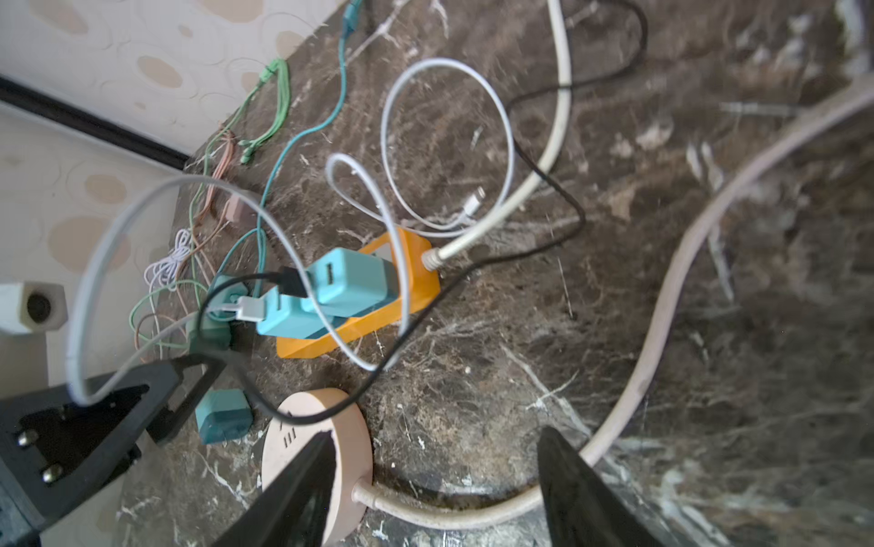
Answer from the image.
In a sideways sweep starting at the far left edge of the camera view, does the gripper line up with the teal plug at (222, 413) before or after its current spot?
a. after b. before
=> b.
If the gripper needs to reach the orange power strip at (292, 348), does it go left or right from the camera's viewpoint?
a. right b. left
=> b.
